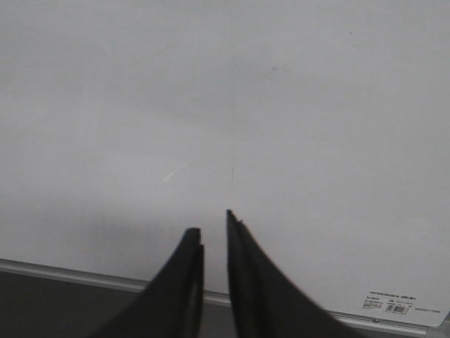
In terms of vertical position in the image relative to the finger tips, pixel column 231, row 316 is further down.
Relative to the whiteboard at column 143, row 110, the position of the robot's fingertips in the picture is lower.
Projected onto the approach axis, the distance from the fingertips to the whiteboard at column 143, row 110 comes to 8 inches.
